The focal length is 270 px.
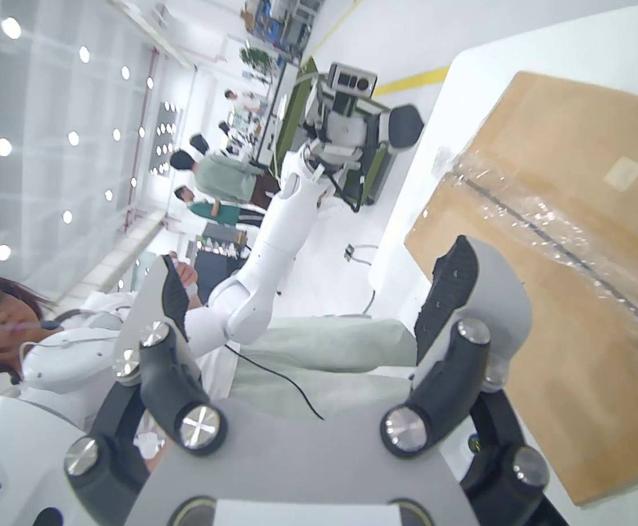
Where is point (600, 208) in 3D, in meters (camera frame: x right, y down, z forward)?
(0.211, -0.039, 0.188)

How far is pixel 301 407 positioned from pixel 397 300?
1.136ft

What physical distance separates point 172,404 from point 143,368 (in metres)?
0.016

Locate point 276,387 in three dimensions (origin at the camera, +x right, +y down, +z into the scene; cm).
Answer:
(-10.8, 30.4, 67.9)

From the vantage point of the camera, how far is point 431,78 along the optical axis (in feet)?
5.428

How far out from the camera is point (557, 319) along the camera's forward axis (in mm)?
209

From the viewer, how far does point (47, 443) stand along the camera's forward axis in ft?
0.799

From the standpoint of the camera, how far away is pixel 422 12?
189.7 centimetres

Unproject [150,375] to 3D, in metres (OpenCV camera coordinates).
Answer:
(-0.044, 0.030, 0.071)

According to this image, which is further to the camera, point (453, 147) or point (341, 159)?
point (453, 147)

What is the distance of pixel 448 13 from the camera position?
1.619m

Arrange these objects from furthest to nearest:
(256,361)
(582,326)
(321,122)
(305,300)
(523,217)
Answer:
(305,300) > (256,361) > (321,122) > (523,217) > (582,326)

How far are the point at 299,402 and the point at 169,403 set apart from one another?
2.248 ft

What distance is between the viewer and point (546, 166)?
22.8cm

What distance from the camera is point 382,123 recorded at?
0.328 m

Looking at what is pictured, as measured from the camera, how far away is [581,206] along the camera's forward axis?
20.0cm

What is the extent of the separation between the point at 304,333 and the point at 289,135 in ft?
4.520

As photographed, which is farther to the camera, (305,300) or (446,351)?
(305,300)

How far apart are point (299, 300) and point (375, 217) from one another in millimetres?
1370

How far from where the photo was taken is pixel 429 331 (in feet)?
0.295

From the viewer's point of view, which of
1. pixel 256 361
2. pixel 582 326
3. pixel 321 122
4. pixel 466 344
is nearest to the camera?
pixel 466 344

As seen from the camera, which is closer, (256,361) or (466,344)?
(466,344)

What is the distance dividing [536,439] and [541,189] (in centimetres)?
20.5
